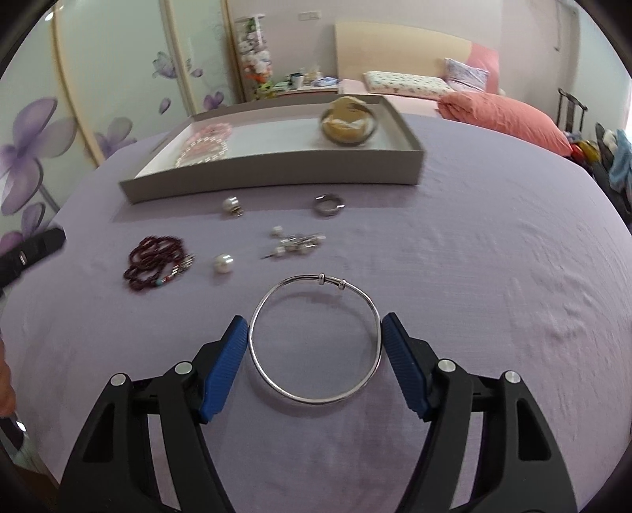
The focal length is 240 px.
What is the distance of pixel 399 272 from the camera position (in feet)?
0.48

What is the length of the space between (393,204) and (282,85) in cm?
197.9

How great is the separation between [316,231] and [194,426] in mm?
145

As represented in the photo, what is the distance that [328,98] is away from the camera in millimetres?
313

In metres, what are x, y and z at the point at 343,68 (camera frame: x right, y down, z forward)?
(0.228, -1.543, 1.547)

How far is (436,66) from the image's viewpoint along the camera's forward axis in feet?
4.49

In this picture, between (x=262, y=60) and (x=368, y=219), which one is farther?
(x=262, y=60)

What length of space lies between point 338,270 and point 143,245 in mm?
172

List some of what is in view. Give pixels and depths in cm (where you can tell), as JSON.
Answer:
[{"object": "grey tray", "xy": [276, 180], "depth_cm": 20.6}, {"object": "metal ring", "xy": [327, 204]}, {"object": "gold bangle", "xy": [350, 122]}, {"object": "dark red bead strand", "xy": [156, 259]}, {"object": "thin silver bangle", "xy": [316, 339]}]

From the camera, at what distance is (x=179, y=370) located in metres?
0.07

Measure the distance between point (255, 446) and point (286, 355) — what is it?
5.3 cm

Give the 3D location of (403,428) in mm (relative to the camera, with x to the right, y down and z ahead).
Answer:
(42, 82, 90)

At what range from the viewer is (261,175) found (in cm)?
20.1

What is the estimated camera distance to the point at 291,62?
1.59 metres

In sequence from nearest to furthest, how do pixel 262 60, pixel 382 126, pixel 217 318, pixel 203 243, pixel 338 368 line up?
1. pixel 338 368
2. pixel 217 318
3. pixel 203 243
4. pixel 382 126
5. pixel 262 60

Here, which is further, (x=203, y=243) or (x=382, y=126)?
(x=382, y=126)

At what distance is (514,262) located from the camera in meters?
0.14

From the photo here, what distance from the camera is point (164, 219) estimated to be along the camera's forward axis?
20.3 cm
